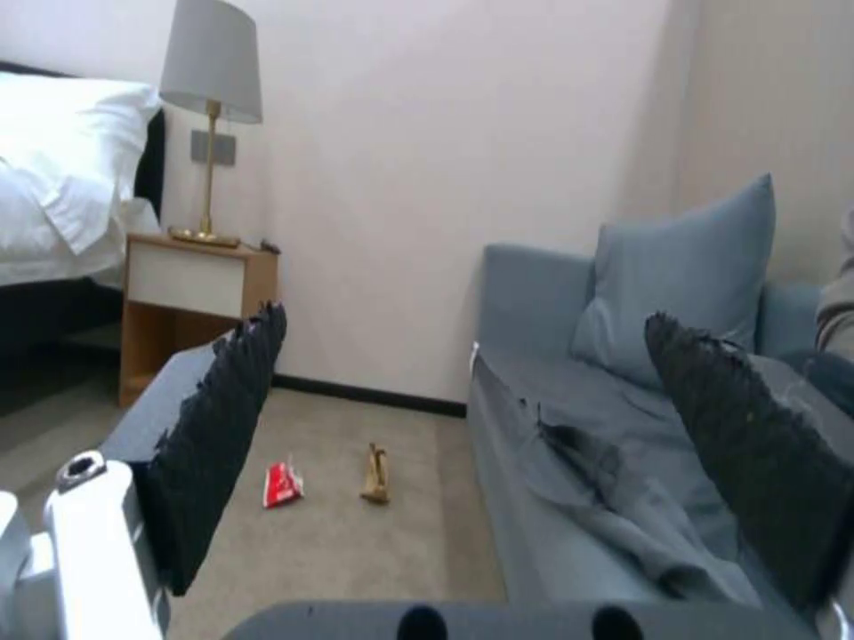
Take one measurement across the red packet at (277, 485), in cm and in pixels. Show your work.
Physical span ≈ 10.1 cm
Edges: (264, 485), (302, 485)
Span in the image = 302 - 264 = 38 px
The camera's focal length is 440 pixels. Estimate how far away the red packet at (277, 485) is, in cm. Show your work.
Depth = focal length * physical span / span in the image = 440 * 10.1 / 38 = 116.9 cm
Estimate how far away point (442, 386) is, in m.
1.892
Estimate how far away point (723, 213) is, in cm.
119.9
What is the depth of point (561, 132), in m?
1.805
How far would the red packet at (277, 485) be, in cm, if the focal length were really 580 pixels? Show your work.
Depth = focal length * physical span / span in the image = 580 * 10.1 / 38 = 154.2 cm
